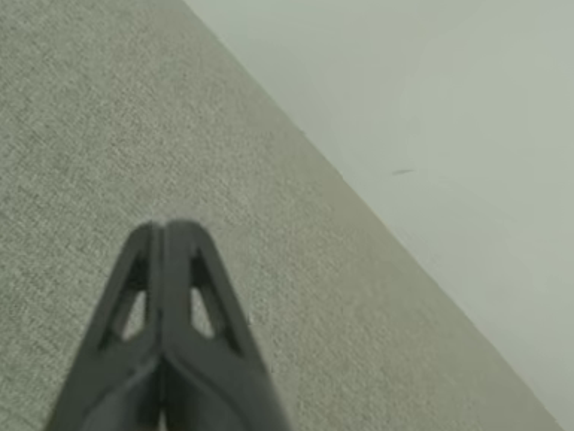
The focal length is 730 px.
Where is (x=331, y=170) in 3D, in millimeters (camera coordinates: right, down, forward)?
(24, -27, 442)

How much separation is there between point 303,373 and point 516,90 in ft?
1.479

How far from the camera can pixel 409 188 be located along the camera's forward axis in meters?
0.700

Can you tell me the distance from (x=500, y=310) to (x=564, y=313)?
63mm

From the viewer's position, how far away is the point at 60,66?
0.248 m

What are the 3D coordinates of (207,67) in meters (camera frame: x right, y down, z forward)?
(-0.041, -0.074, 0.364)

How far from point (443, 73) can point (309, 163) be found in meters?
0.271

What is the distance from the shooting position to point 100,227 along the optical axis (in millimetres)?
222

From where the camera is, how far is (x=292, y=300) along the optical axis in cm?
30.2

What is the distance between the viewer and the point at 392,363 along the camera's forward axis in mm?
360

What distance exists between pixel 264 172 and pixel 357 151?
0.336 m

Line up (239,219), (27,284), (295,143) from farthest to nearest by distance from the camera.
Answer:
(295,143) > (239,219) > (27,284)

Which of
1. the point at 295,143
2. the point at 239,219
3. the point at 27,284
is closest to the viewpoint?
the point at 27,284

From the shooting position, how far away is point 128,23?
31.4cm

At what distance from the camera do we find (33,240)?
19.6cm

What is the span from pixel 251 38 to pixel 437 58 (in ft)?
0.512

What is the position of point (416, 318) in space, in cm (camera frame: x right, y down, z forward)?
(7.0, 5.8, 42.5)

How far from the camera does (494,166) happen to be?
0.692 meters

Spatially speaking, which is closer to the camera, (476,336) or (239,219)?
(239,219)

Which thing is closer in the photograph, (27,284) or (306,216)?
(27,284)

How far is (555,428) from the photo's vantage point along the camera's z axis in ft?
1.877

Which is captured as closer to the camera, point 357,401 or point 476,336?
point 357,401

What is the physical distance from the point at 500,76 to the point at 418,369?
1.127ft
